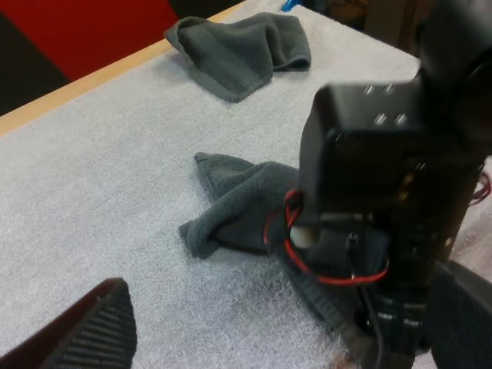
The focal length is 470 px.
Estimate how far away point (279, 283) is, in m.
0.46
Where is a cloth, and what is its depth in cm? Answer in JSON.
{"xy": [231, 59], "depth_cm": 66.9}
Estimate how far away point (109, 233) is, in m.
0.49
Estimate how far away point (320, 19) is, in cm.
78.9
